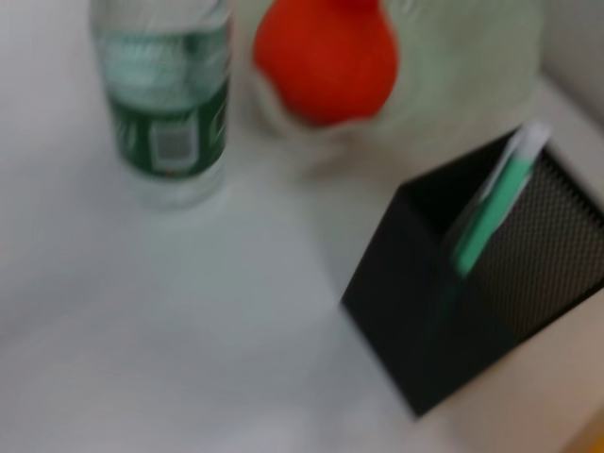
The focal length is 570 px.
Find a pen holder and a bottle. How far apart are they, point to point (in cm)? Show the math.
Pen holder: pixel (472, 312), depth ≈ 20.5 cm
Bottle: pixel (171, 105), depth ≈ 25.4 cm
Difference in the image plane ≈ 14.6 cm
Depth difference = 25.4 − 20.5 = 4.9 cm
Distance = √(difference in the image plane² + depth difference²) = √(14.6² + 4.9²) = 15.4 cm
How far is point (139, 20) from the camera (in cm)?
22.4
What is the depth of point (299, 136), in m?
0.309
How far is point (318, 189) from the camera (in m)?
0.344
